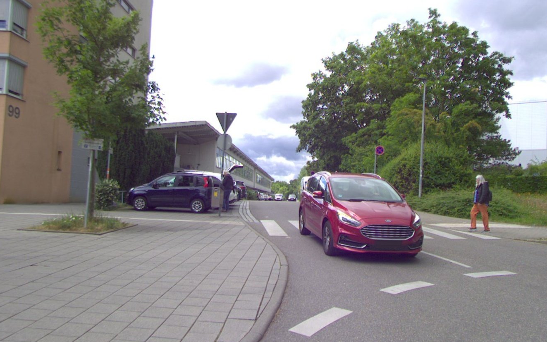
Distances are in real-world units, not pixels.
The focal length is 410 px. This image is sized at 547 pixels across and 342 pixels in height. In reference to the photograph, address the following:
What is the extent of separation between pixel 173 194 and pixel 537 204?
15.3 metres

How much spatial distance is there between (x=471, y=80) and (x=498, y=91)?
3641 mm

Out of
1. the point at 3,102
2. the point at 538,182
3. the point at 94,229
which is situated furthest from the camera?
the point at 538,182

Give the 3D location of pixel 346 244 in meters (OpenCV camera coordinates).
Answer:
(1.34, 1.31, 7.57)

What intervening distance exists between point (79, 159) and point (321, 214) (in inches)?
785

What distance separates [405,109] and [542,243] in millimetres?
15186

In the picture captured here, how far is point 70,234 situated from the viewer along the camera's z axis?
8.94 m

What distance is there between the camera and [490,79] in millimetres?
34165

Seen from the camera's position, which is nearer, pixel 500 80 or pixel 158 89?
pixel 158 89

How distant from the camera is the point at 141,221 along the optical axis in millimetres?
11836

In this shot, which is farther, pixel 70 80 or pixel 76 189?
pixel 76 189

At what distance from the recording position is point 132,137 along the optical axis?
18.1 metres

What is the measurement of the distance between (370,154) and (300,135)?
39.0ft

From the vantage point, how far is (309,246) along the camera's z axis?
874 centimetres

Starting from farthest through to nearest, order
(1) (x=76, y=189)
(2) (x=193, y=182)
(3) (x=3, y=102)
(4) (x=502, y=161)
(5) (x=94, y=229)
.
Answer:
(4) (x=502, y=161), (1) (x=76, y=189), (3) (x=3, y=102), (2) (x=193, y=182), (5) (x=94, y=229)

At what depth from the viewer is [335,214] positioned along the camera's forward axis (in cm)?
786

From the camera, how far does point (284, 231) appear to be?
11.1m

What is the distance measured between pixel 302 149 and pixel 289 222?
30483mm

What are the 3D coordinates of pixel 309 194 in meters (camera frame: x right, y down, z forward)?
(0.90, 0.58, 10.37)

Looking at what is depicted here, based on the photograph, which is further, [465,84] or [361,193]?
[465,84]

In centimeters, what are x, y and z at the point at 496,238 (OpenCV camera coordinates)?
(585, 171, 1080)

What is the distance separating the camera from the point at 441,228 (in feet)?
41.5

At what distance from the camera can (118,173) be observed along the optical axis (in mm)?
18128
